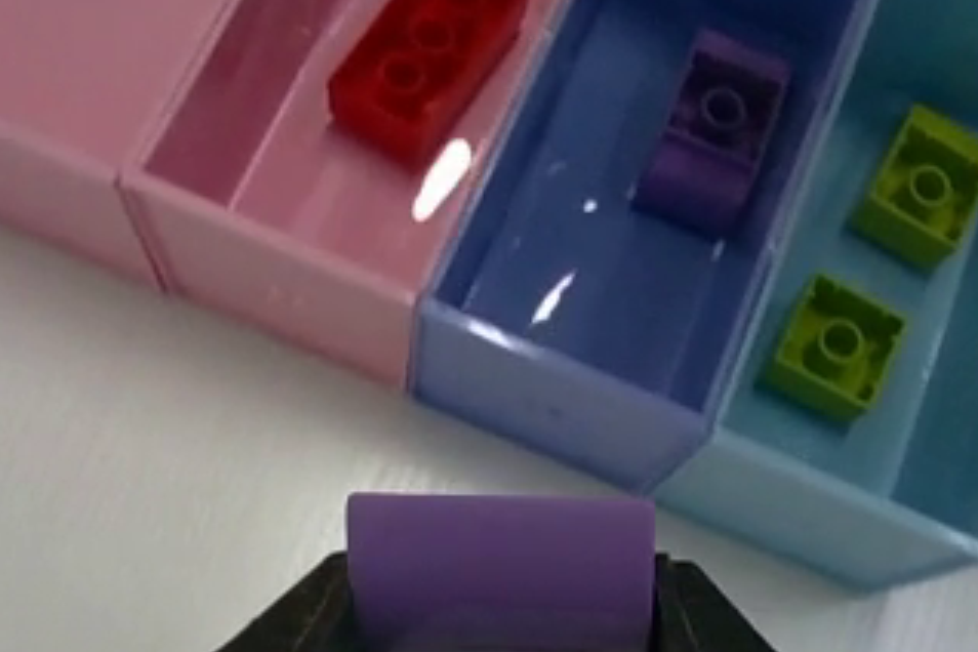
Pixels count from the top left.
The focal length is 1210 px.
Q: Measured from the camera's view, what's the offset of the square green brick located at (841, 339) from the purple lego located at (696, 186) in left/right, up/down and forward/back?
(A) right: 4.3 cm, then down: 4.5 cm, then back: 0.0 cm
(B) right: 4.3 cm, then up: 4.5 cm, then back: 0.0 cm
(C) left: 4.3 cm, then up: 4.5 cm, then back: 0.0 cm
(D) left: 4.3 cm, then down: 4.5 cm, then back: 0.0 cm
A: (A) right: 4.3 cm, then down: 4.5 cm, then back: 0.0 cm
Q: Is the width of the square green brick located at (841, 339) greater than 1.5 cm?
(A) No
(B) Yes
A: (B) Yes
